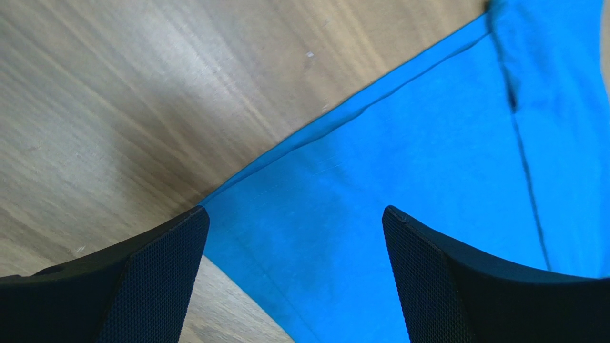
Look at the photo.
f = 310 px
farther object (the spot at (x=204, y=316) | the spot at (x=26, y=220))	the spot at (x=204, y=316)
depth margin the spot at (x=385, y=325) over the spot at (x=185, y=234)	120mm
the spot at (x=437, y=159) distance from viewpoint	225mm
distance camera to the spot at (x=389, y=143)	206mm
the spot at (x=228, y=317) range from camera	189mm
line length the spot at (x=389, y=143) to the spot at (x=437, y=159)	46mm
